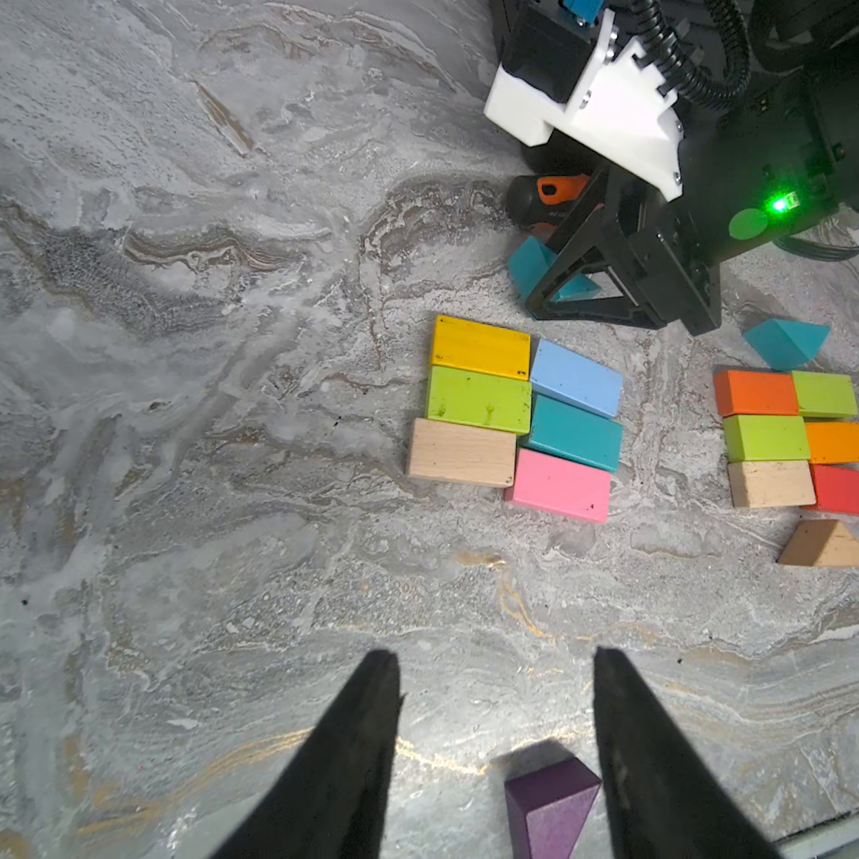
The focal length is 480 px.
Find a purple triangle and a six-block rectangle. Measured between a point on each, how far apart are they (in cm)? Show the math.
Purple triangle: at (550, 814), depth ≈ 22.6 cm
Six-block rectangle: at (512, 416), depth ≈ 28.1 cm
Offset in the image plane ≈ 17.6 cm
Depth offset = 28.1 − 22.6 = 5.5 cm
Straight-line distance = √(offset in the image plane² + depth offset²) = √(17.6² + 5.5²) = 18.4 cm
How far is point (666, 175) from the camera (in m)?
0.21
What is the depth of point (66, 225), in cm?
24.5
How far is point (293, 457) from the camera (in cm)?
25.2
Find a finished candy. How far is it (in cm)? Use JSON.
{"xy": [795, 446], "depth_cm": 34.0}
